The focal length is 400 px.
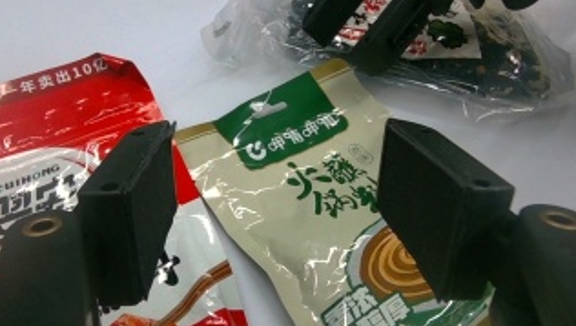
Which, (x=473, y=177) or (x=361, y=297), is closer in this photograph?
(x=473, y=177)

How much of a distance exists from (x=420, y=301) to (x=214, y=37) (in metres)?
0.221

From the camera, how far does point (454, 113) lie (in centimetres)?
27.6

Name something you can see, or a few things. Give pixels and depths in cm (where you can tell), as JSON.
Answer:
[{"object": "beige packet", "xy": [305, 175], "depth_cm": 22.2}, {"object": "clear bag", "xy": [496, 59]}]

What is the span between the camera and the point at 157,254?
0.091 meters

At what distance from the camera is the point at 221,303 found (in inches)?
6.19

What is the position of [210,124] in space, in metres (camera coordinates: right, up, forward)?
(-0.048, 0.023, 0.240)

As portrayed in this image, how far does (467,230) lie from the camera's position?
0.082m

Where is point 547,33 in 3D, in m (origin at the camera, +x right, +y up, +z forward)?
(0.234, 0.117, 0.379)

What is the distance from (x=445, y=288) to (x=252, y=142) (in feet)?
0.519

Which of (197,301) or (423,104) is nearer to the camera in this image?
(197,301)

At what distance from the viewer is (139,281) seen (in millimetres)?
80

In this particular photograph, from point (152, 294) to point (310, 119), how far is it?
0.139 m

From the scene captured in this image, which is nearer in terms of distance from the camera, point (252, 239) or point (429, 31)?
point (252, 239)

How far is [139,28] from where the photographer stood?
0.312 m

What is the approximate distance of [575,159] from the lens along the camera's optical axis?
0.264m

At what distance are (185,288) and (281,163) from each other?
0.093m

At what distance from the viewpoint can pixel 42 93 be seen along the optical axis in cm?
19.9
